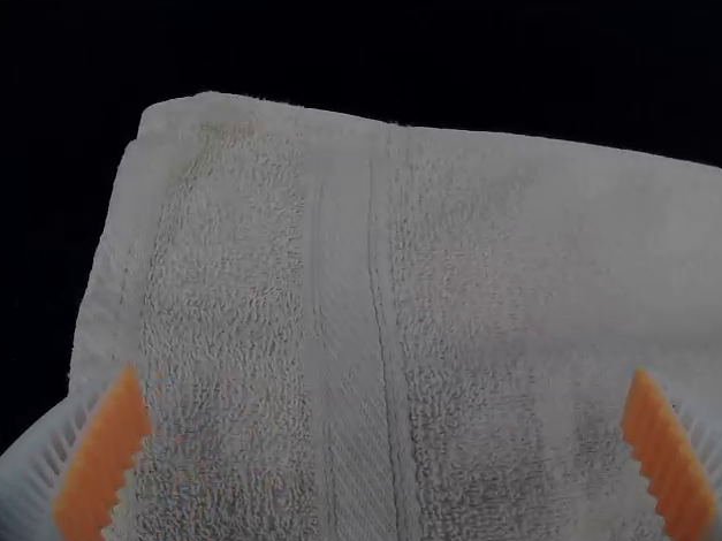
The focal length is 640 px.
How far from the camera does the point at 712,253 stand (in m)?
0.214

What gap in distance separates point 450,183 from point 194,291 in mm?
88

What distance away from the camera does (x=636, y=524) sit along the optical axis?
0.157 metres

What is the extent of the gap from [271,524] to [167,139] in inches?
4.65

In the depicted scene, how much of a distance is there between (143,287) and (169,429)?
0.132 feet

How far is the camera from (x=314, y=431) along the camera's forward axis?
155 mm

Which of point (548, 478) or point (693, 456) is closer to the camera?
point (693, 456)

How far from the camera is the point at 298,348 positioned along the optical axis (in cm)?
16.4

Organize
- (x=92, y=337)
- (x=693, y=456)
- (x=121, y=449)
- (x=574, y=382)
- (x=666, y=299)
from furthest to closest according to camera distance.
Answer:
(x=666, y=299) → (x=574, y=382) → (x=92, y=337) → (x=121, y=449) → (x=693, y=456)

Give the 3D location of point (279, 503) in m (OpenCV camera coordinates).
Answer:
(-0.020, 0.056, 0.144)

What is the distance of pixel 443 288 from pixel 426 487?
5.8 centimetres

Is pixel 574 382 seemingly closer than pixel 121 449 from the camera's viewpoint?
No

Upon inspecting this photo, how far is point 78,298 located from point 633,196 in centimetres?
19.3

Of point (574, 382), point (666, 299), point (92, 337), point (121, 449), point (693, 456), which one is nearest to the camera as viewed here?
point (693, 456)

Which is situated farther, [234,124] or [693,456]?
[234,124]

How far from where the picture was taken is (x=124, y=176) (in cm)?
17.8

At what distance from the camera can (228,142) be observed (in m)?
0.190

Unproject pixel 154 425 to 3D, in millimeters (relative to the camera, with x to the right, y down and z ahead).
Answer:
(-52, 38, 146)

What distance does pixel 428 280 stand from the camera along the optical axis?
18.2 cm

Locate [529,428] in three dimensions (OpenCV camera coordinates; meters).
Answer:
(0.046, 0.044, 0.166)

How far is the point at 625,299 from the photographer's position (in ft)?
0.636

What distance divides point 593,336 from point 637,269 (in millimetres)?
35

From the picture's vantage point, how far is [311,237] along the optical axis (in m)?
0.181
